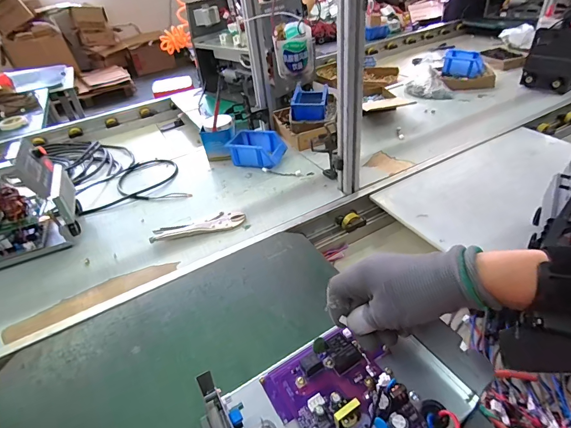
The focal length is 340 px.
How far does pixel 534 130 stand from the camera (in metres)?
1.03

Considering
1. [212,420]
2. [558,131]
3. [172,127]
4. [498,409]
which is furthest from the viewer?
[172,127]

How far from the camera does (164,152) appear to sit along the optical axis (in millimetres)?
1376

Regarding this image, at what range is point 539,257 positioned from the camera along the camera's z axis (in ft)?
0.82

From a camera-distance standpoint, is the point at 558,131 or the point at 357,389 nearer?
the point at 357,389

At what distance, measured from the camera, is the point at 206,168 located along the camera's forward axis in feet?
3.37

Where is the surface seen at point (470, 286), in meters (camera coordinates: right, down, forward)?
(0.139, 0.055, 0.255)

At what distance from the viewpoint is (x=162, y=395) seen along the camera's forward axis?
514 mm

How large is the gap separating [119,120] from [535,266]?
1637 millimetres

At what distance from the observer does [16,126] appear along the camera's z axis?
1.47m

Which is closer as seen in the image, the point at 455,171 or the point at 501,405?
the point at 501,405

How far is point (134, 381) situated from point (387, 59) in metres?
2.10

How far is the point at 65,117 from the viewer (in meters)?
2.05

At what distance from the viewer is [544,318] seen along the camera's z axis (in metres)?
0.25

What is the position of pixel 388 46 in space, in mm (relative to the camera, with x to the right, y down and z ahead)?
(613, -995, 2015)

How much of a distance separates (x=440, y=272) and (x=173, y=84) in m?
2.55

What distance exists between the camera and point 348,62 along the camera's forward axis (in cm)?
66.1

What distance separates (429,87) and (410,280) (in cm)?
122.9

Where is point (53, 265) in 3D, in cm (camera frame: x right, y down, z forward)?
(-51.1, 11.3, 74.9)

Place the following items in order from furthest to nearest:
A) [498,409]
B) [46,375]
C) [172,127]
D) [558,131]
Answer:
[172,127] → [558,131] → [46,375] → [498,409]

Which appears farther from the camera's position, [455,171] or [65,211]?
[455,171]

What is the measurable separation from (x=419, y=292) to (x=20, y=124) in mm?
1804

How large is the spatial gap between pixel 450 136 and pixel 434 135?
47 millimetres
